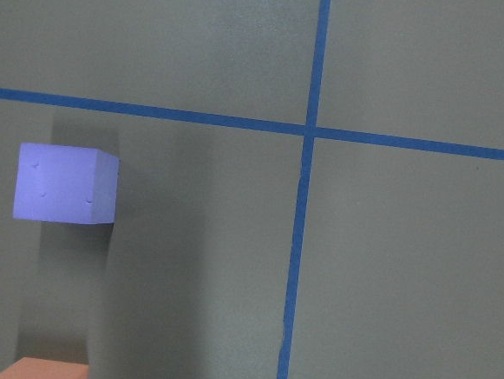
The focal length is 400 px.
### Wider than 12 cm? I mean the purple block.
No

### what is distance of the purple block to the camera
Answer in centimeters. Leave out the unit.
31.3

